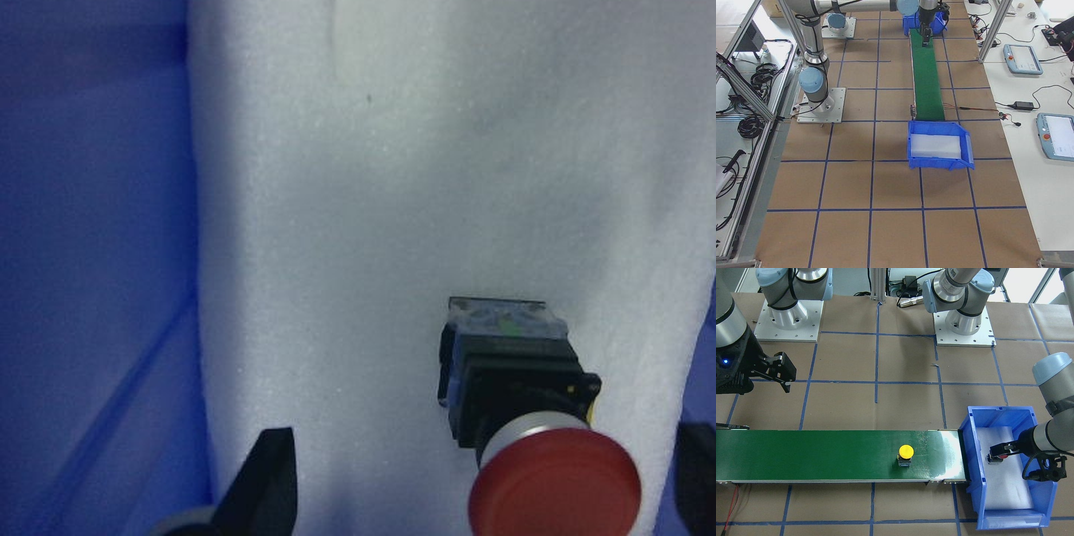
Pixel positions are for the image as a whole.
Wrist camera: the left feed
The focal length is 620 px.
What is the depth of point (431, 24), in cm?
17.5
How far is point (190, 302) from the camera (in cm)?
18.9
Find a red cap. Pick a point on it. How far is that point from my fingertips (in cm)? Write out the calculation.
Where the fingertips would meet: at (479, 439), depth ~ 16.0 cm
Red cap: at (551, 488), depth ~ 13.0 cm
Ahead = object depth - fingertip depth = 13.0 - 16.0 = -3.0 cm
Right of the fingertips ~ 1.3 cm
Down from the fingertips ~ -0.1 cm
Straight-line distance = sqrt(ahead**2 + right**2 + down**2) = sqrt((-3.0)**2 + 1.3**2 + (-0.1)**2) = 3.3 cm
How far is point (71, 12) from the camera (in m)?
0.116
